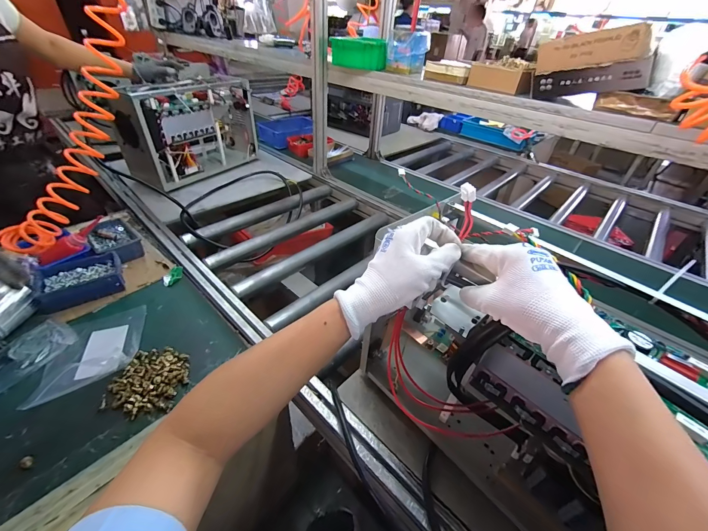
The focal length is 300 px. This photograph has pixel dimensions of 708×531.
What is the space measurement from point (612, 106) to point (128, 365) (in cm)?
105.0

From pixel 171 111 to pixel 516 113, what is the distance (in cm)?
105.8

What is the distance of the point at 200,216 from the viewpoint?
1.04 metres

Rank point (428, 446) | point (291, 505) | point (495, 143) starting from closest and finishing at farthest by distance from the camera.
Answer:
1. point (428, 446)
2. point (291, 505)
3. point (495, 143)

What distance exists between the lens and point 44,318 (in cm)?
60.5

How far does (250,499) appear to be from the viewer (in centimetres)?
69.7

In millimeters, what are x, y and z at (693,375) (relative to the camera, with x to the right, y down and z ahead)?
(314, 102, 281)

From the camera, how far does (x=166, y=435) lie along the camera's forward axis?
25.9cm

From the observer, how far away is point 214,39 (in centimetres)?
175.3

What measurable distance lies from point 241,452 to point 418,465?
331 millimetres

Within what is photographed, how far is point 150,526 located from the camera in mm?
207

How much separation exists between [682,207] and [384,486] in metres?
1.64

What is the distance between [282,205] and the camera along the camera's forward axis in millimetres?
1103

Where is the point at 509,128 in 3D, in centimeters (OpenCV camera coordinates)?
(86.0, -75.8, 167.9)

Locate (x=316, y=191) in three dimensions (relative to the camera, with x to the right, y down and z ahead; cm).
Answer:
(-15.0, -29.7, 121.6)

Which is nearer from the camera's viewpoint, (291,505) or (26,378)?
(26,378)

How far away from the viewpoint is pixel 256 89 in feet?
7.98

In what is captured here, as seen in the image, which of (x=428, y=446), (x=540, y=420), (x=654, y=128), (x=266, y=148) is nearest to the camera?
(x=540, y=420)

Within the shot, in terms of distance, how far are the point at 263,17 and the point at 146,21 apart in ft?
2.21

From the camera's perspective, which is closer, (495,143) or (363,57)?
(363,57)

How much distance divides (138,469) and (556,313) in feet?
1.17

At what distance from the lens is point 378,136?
1446 millimetres
